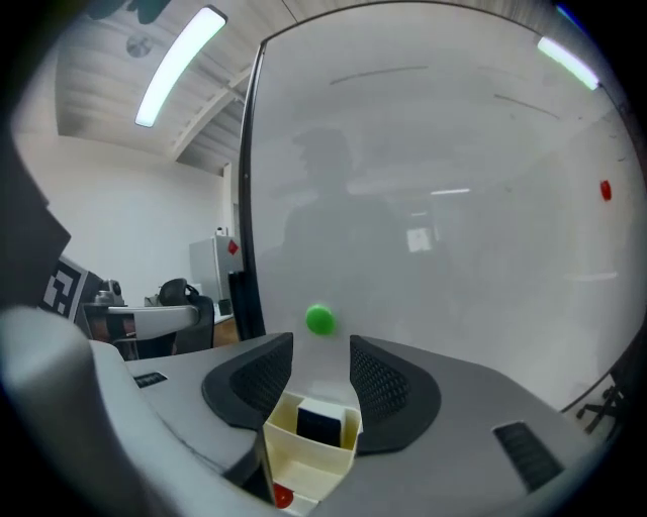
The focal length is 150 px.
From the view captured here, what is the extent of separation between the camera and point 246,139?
17.8 cm

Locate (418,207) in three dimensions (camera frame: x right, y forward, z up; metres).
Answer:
(0.090, 0.124, 0.046)

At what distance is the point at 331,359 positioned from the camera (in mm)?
159

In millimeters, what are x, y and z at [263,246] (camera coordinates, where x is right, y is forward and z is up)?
(-73, 186, 13)

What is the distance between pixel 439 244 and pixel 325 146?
15.8 centimetres

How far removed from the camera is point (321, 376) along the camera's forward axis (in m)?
0.163

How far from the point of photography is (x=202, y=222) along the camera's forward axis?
2261 millimetres

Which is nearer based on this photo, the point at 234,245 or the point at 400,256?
the point at 400,256

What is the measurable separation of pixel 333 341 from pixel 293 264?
0.099 m

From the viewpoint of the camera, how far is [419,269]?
127 millimetres

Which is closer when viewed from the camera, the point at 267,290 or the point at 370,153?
the point at 370,153

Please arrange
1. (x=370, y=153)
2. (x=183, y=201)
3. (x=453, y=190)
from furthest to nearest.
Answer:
1. (x=183, y=201)
2. (x=370, y=153)
3. (x=453, y=190)

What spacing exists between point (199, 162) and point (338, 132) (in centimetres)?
348.3

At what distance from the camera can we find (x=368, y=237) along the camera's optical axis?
14.3cm

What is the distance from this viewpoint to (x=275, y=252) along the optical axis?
0.181m

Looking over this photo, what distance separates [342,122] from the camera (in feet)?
0.470

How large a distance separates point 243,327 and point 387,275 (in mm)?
184
